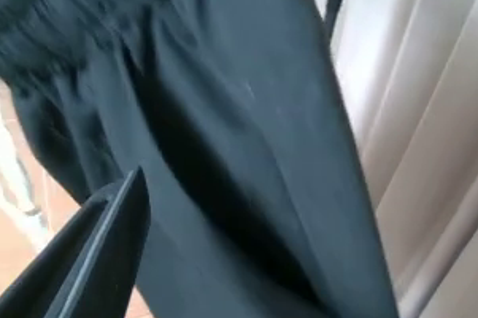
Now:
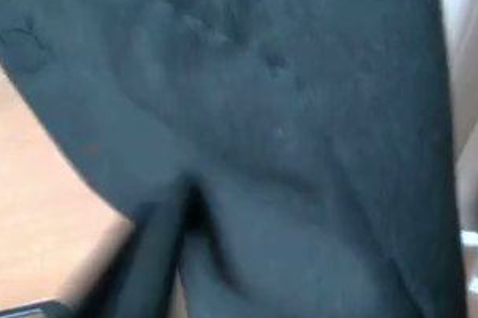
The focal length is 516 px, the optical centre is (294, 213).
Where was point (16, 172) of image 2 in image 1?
out of view
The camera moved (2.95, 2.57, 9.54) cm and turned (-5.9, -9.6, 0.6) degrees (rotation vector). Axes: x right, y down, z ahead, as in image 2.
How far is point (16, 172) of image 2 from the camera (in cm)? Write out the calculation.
In image 1: out of view, so can't triangulate
Depth by eye ≈ 137.8 cm
